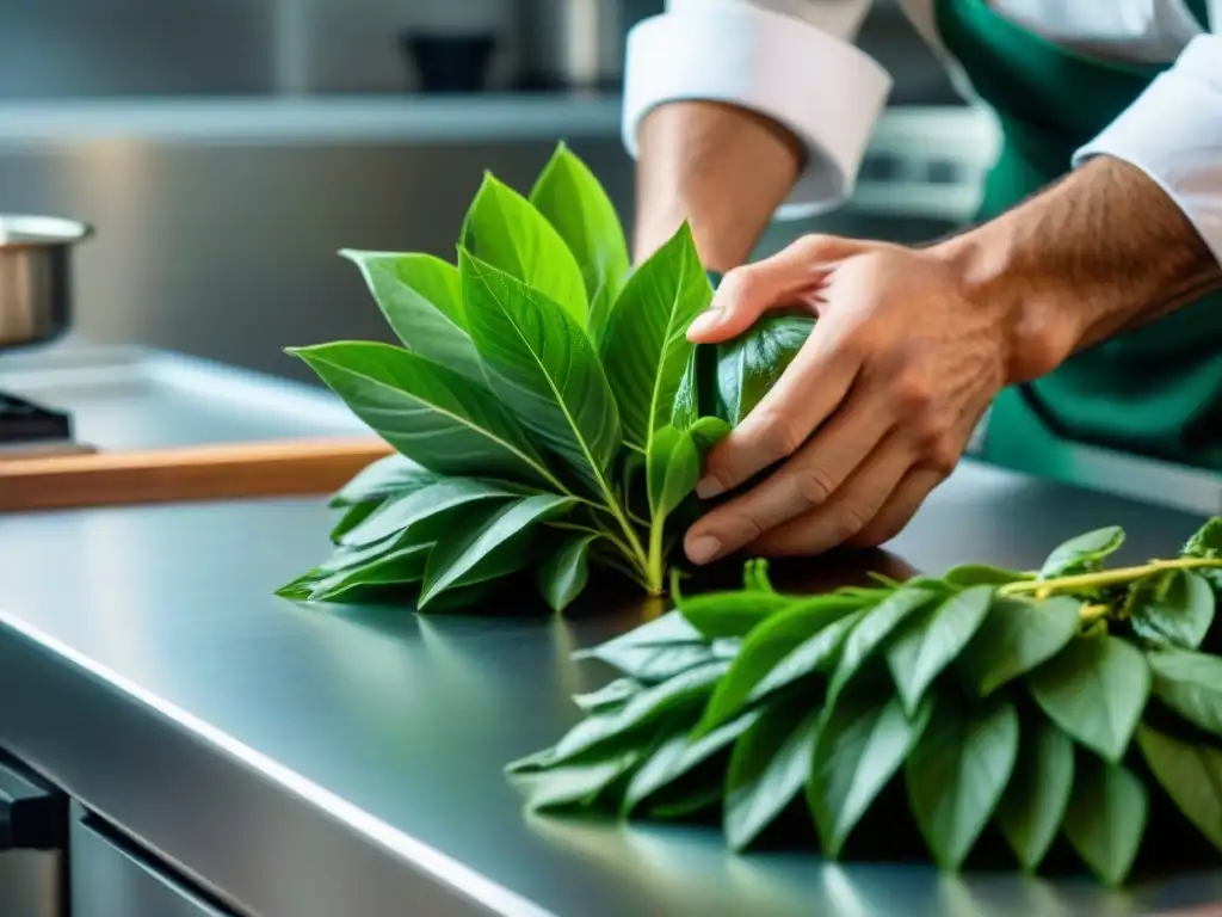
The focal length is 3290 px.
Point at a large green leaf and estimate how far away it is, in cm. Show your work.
Location: (426, 410)
Edges: (300, 349), (554, 478)
Span in the image = √((554 − 300)² + (478 − 349)²) = 285 px
Real span ≈ 11.6 cm
Distance = focal length × real span / span in the image = 3290 × 11.6 / 285 = 133.9 cm
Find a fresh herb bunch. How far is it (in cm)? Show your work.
Location: (531, 404)
Edges: (294, 598), (693, 246)
Span in the image = √((693 − 294)² + (598 − 246)²) = 532 px
Real span ≈ 21.7 cm
Distance = focal length × real span / span in the image = 3290 × 21.7 / 532 = 134.2 cm
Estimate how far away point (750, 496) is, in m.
1.366
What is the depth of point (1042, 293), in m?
1.527
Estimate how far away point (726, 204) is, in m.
1.821
